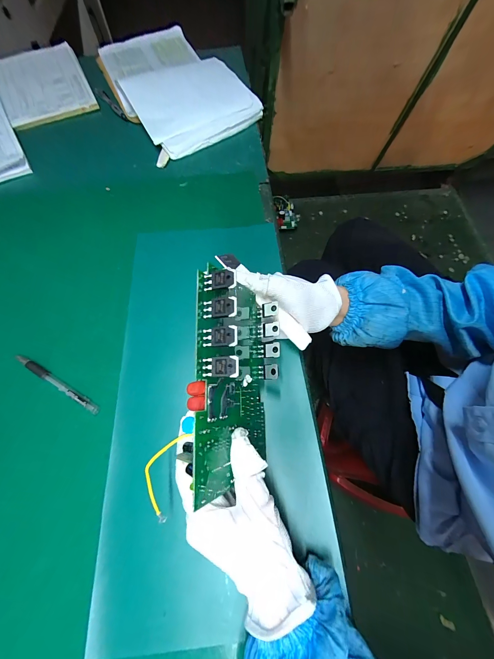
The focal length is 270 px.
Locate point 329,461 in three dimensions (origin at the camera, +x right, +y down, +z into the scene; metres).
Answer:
(0.225, 0.360, 0.726)

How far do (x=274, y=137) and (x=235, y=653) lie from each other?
43.71 inches

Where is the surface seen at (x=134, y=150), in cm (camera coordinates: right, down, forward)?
(-20.9, -33.5, 49.6)

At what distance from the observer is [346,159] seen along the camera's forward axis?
97.7 cm

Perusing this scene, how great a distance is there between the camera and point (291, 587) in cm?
19.2

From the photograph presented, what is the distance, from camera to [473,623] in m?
0.762

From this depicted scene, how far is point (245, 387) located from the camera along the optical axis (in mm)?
253

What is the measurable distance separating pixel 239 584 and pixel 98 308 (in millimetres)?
349

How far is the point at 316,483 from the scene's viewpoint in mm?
275

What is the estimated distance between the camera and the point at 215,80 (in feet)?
1.704

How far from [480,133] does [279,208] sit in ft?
2.390

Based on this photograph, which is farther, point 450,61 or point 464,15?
point 450,61

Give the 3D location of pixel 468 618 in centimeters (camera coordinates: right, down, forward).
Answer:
(63.9, 83.4, 76.7)

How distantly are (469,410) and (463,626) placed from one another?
1.032m

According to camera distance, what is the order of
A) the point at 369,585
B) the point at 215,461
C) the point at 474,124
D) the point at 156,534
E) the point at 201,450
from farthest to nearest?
the point at 474,124, the point at 369,585, the point at 156,534, the point at 215,461, the point at 201,450

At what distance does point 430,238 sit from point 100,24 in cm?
190.2

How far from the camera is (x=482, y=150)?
100.3cm

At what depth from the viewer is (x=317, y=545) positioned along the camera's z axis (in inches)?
10.03

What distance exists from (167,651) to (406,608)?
0.942m

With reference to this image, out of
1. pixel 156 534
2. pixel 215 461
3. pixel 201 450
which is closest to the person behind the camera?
pixel 201 450

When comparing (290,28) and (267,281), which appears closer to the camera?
(267,281)

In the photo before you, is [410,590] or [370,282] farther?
[410,590]

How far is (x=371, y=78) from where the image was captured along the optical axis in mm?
747
